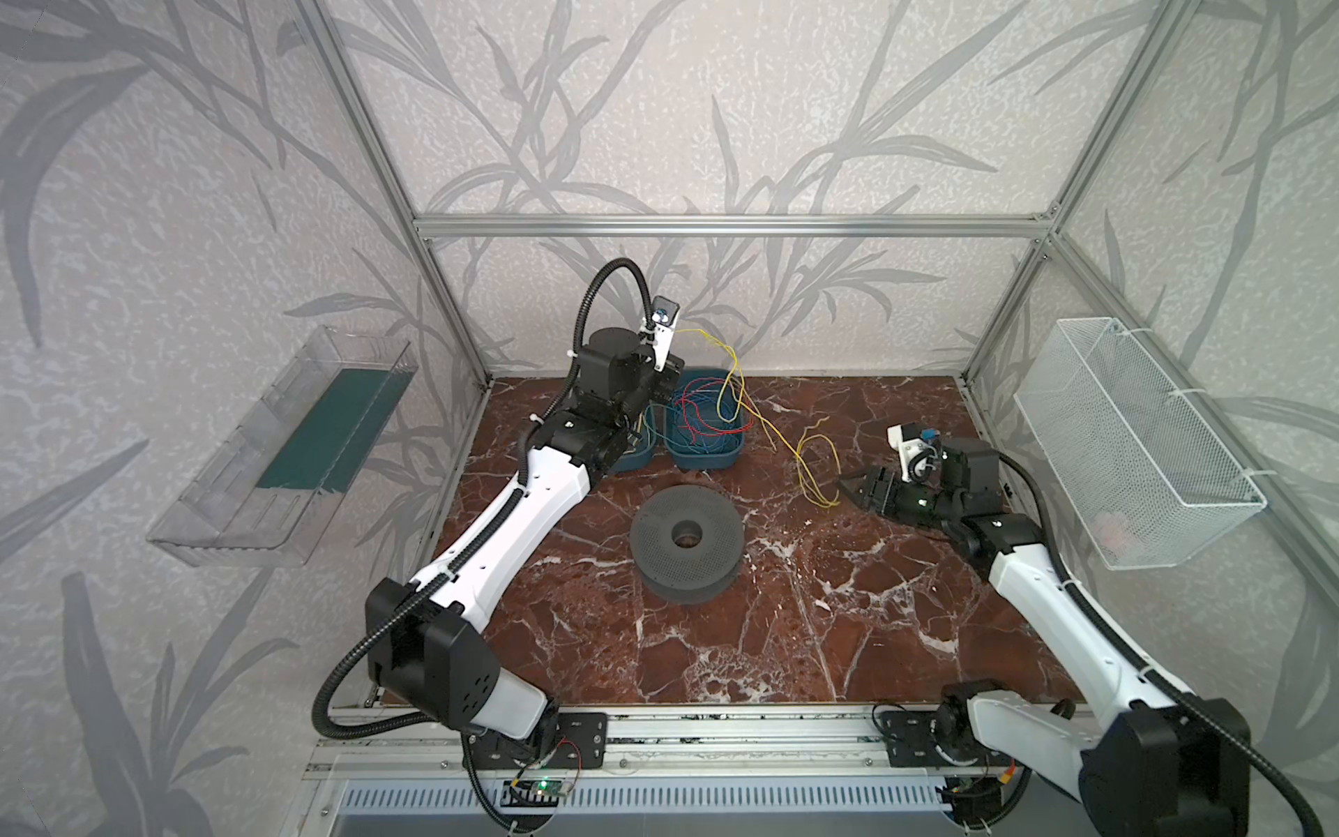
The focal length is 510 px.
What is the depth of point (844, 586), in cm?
90.7
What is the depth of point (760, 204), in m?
0.960
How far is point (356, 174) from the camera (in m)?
0.839
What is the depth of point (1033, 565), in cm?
53.7
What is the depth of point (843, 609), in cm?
88.1
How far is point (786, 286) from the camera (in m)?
1.102
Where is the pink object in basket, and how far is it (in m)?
(1121, 540), 0.731 m
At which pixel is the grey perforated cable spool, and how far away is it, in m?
(687, 540), 0.959 m
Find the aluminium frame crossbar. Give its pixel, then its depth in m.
(430, 226), 0.953 m
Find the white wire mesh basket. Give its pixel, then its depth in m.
(1161, 487), 0.621 m
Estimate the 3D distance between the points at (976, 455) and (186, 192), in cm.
94.6
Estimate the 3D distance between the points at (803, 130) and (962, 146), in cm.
27.9
